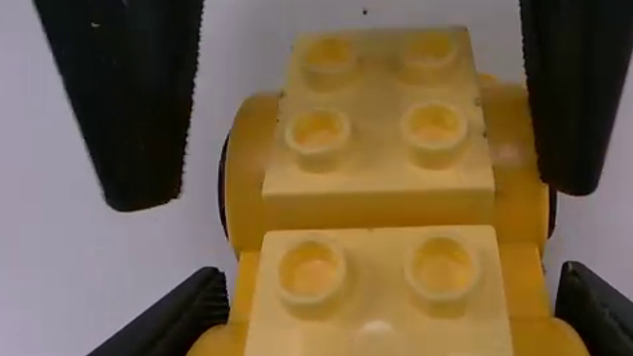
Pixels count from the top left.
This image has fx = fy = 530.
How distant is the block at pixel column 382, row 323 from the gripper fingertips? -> 3.4 centimetres
